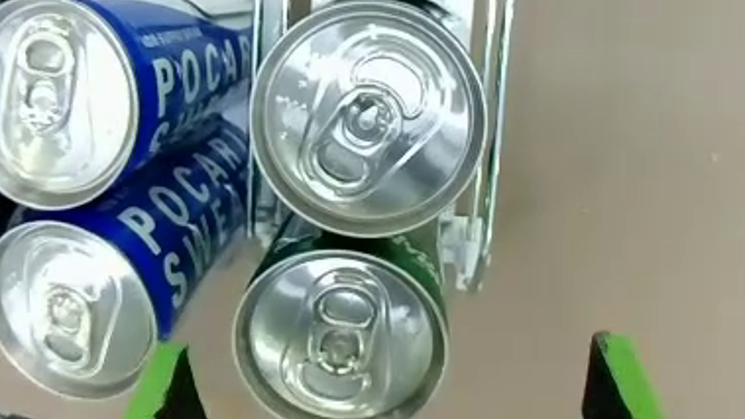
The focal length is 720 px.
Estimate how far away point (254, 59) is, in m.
0.28
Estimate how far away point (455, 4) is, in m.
0.28
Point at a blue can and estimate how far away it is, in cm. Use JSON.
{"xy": [81, 87], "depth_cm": 15.3}
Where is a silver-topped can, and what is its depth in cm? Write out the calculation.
Pixel: (370, 101)
Edges: (315, 11), (420, 223)
Apparent size = √((420 - 315)² + (223 - 11)²) = 237 px
Physical size ≈ 5.1 cm
Depth = focal length · physical size / apparent size = 720 · 5.1 / 237 = 15.5 cm
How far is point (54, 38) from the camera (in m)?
0.15
